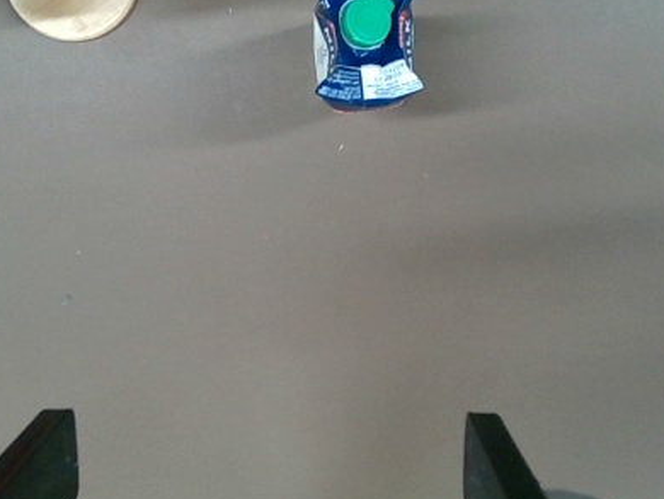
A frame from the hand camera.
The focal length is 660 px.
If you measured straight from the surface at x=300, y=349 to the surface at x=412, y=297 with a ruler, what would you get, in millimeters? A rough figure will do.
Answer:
125
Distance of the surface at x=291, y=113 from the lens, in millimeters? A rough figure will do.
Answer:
614
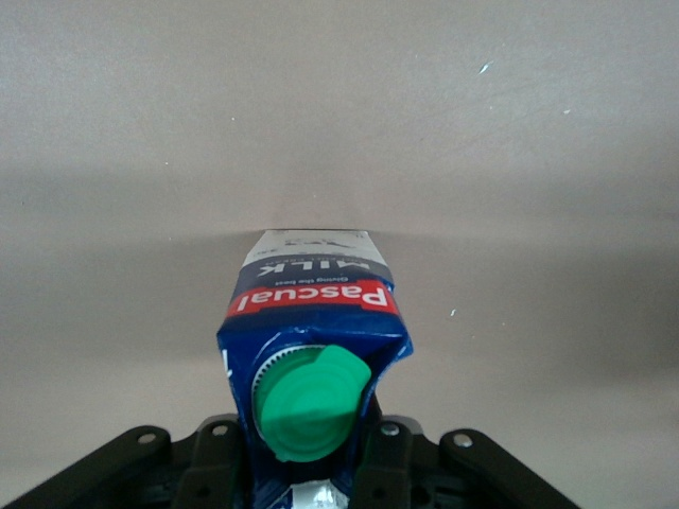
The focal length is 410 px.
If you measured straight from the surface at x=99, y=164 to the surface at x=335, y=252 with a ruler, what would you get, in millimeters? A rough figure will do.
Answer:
194
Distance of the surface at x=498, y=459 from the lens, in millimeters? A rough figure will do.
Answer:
102
